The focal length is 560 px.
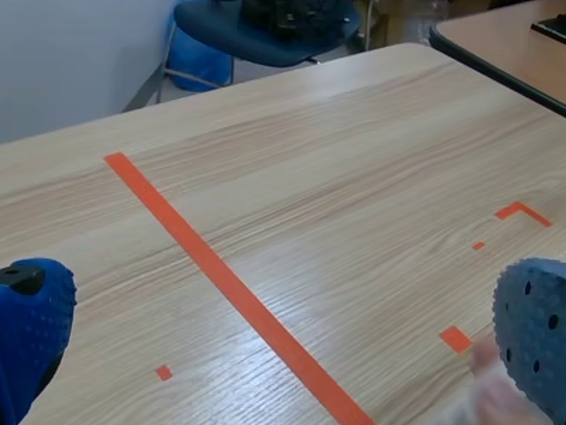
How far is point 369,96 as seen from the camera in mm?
699

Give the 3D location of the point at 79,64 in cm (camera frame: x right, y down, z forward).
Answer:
(-53.2, -38.7, 144.9)

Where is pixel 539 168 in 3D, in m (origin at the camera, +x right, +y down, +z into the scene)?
(0.280, -0.047, 0.634)

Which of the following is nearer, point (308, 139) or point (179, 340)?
point (179, 340)

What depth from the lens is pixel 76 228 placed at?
442 mm

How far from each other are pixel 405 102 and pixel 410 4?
1649 mm

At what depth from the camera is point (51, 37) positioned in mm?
1308

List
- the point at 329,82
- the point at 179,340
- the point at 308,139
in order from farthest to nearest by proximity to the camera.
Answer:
1. the point at 329,82
2. the point at 308,139
3. the point at 179,340

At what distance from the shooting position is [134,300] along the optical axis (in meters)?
0.395

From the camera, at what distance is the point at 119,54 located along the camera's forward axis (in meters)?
1.641

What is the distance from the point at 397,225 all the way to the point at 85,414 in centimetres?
31.5

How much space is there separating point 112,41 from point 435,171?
4.114ft

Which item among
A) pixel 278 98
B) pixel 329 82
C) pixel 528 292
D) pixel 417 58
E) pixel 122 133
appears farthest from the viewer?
pixel 417 58

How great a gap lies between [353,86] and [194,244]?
357mm

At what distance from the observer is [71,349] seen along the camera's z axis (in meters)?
0.353

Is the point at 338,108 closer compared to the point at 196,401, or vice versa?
the point at 196,401

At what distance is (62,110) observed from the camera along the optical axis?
4.693 ft

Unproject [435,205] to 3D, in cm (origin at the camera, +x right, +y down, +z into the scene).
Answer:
(14.5, -0.6, 54.6)

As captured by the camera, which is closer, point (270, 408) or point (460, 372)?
point (270, 408)

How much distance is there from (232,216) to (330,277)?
0.102 metres

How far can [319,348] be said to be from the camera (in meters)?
0.390

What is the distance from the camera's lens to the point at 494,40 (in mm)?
904

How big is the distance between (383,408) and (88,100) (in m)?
1.402
